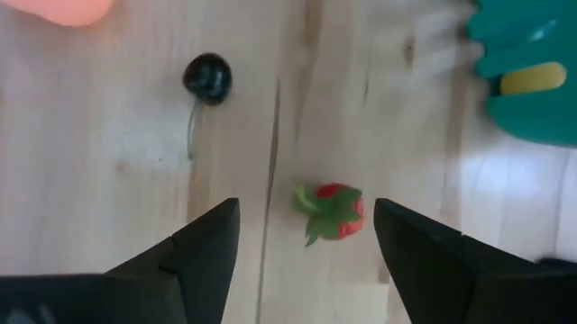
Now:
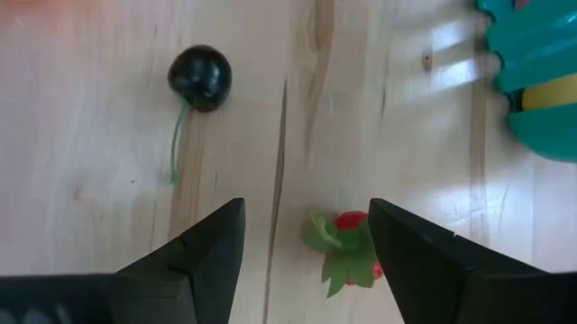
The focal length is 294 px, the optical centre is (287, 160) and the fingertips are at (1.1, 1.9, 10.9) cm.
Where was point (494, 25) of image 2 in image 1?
[480, 13]
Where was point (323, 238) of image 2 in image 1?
[305, 204]
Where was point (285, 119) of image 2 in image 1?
[278, 110]
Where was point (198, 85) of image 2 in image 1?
[206, 87]
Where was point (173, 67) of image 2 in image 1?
[186, 72]
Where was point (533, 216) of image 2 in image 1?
[505, 188]
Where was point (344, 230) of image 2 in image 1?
[322, 199]
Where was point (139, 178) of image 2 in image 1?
[164, 157]
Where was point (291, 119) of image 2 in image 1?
[283, 108]
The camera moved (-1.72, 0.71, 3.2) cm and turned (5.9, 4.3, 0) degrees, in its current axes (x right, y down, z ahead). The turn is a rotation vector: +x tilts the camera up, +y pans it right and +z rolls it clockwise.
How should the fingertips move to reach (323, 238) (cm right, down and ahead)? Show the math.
In image 1: (305, 204)
Lens distortion: small
With the camera's turn undone = (305, 204) rotated by (-5.9, -4.3, 0) degrees = (283, 235)
Shift in x = 283 - 323 = -40 px
Pixels from centre = 283 - 287 = -4 px
Depth = (focal length * move right - pixels from centre * move ahead) / shift = (294 * (-1.72) - (-4) * 3.2) / (-40) = (-505.68 - (-12.8)) / (-40) = -492.88 / (-40) = 12.3 cm
Right of the camera = (x - centre x) * depth / focal length = (323 - 287) * 12.3 / 294 = 1.5 cm
Down from the camera = (y - centre y) * depth / focal length = (238 - 160) * 12.3 / 294 = 3.3 cm
Offset = (right, down, depth) - fingertips = (1.5, 3.3, 12.3) - (1.1, 1.9, 10.9) = (0.4, 1.4, 1.4) cm
Would closing now pinch that exact spot? no
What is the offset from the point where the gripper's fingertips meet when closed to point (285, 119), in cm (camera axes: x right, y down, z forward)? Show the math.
In image 1: (278, 110)
Lens distortion: small
With the camera's turn undone = (278, 110) rotated by (-5.9, -4.3, 0) degrees = (256, 141)
Shift in x = 256 - 285 = -29 px
Pixels from centre = 256 - 287 = -31 px
Depth = (focal length * move right - pixels from centre * move ahead) / shift = (294 * (-1.72) - (-31) * 3.2) / (-29) = (-505.68 - (-99.2)) / (-29) = -406.48 / (-29) = 14.0 cm
Right of the camera = (x - centre x) * depth / focal length = (285 - 287) * 14.0 / 294 = -0.1 cm
Down from the camera = (y - centre y) * depth / focal length = (119 - 160) * 14.0 / 294 = -2.0 cm
Offset = (right, down, depth) - fingertips = (-0.1, -2.0, 14.0) - (1.1, 1.9, 10.9) = (-1.2, -3.9, 3.1) cm
Would closing now pinch that exact spot? no
